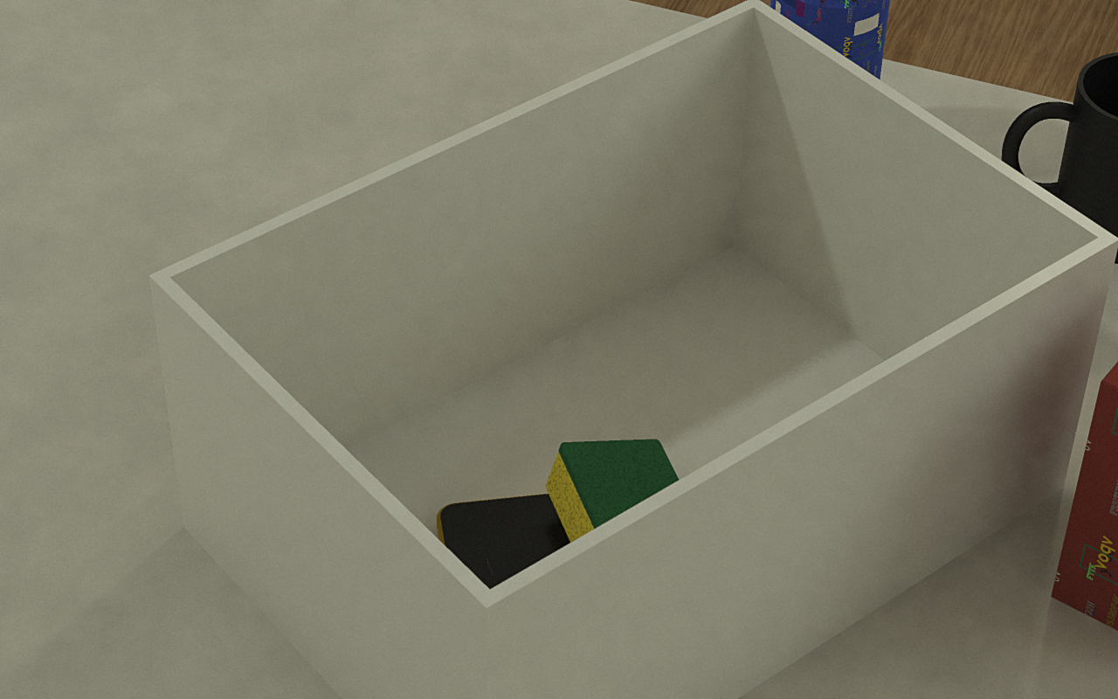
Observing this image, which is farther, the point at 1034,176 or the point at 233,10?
the point at 233,10

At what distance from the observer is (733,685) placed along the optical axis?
1.108m

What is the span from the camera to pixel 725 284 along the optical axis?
1.340 metres

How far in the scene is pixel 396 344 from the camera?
3.987ft

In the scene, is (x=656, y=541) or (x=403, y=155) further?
(x=403, y=155)

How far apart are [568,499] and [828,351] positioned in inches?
8.44

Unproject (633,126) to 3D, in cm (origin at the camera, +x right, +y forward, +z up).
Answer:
(4.0, 124.3, 11.9)

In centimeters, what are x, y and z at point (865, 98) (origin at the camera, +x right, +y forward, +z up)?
(15.9, 121.0, 13.1)

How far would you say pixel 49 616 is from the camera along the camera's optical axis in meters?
1.151

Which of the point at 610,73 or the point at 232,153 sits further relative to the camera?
the point at 232,153

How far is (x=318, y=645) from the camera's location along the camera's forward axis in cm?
111.0

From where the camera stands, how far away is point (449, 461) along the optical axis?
48.44 inches

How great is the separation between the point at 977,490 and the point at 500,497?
9.65 inches

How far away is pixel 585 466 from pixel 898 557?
16.1 cm

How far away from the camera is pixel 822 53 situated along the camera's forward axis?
1.223 m

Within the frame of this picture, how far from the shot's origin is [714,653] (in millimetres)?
1078

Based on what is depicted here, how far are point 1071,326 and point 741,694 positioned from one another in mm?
239
